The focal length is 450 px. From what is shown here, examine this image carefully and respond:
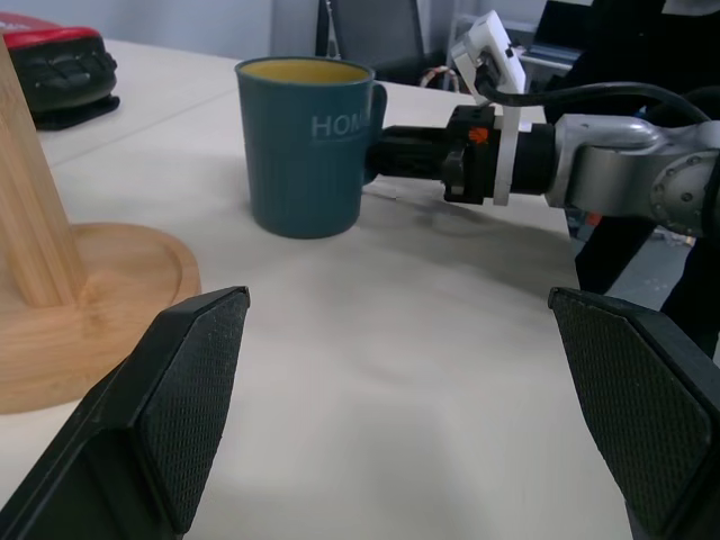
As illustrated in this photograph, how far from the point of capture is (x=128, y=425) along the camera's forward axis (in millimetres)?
56

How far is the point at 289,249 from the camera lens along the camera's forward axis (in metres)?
0.275

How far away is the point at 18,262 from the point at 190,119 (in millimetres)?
311

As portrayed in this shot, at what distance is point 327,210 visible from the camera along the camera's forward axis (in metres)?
0.273

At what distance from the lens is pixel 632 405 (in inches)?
2.83

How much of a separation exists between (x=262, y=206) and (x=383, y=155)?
8.7cm

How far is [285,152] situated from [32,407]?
0.541ft

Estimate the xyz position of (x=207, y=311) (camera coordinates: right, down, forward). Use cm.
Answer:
(-2.7, 0.7, 8.0)

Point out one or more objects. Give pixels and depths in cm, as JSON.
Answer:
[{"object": "mug", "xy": [304, 145], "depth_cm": 24.3}]

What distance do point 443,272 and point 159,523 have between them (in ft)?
0.727

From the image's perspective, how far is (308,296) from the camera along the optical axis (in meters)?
0.239

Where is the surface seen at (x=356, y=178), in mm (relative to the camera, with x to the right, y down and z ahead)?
(-2, -58, 276)

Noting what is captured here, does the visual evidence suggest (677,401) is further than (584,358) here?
No

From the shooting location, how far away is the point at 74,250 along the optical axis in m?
0.201

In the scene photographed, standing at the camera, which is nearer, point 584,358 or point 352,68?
point 584,358

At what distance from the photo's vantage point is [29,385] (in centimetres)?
16.8

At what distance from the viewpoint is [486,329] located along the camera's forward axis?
0.229 m

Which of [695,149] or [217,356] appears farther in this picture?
[695,149]
